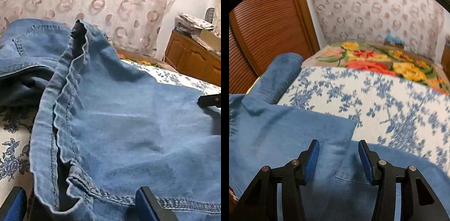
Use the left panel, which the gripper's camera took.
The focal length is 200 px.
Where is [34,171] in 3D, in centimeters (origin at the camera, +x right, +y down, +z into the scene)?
(-3.8, 3.1, 9.5)

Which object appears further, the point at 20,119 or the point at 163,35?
the point at 163,35

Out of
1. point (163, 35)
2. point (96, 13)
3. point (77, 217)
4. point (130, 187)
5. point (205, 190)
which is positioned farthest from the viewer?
point (163, 35)

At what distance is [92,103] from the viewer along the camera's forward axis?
0.187 meters

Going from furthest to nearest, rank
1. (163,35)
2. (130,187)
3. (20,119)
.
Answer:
(163,35)
(20,119)
(130,187)

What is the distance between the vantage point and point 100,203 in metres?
0.107

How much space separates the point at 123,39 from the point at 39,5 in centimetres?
93.0

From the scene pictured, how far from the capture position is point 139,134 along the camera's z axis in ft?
0.599

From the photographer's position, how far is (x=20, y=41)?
30.0 centimetres

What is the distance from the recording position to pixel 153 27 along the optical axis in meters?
2.107

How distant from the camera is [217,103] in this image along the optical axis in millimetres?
291

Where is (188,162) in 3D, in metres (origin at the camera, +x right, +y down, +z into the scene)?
(0.074, 0.045, 0.176)

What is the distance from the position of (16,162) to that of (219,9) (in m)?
2.428

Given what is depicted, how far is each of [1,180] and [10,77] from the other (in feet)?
0.338

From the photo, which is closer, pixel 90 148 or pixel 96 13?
pixel 90 148

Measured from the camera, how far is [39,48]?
1.020ft

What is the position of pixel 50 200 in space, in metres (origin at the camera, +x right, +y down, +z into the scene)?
(-0.028, 0.042, 0.086)

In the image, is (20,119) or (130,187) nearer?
(130,187)

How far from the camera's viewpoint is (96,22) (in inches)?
77.50

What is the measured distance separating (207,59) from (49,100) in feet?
6.358

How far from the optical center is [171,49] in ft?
7.327

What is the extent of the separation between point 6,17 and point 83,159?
2.036m

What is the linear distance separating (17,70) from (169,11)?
7.566 ft
